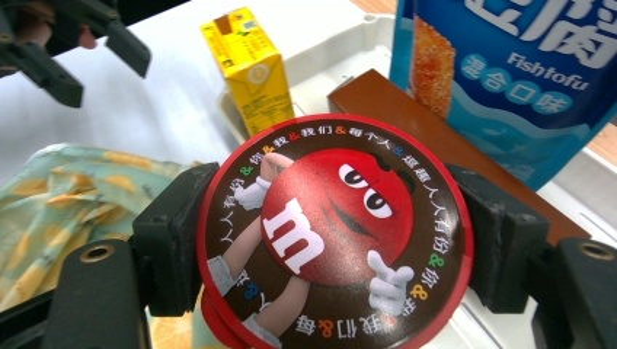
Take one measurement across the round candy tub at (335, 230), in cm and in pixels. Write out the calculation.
Real size ≈ 6.6 cm
Edge pixels: (198, 230), (472, 230)
Size in the image = 472 - 198 = 274 px
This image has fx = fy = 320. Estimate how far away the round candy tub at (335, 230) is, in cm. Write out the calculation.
Depth = focal length × real size / size in the image = 320 × 6.6 / 274 = 7.7 cm
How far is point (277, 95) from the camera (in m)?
0.23
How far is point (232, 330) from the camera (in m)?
0.07
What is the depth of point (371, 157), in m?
0.09
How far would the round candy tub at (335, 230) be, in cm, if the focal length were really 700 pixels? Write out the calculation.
Depth = focal length × real size / size in the image = 700 × 6.6 / 274 = 16.9 cm
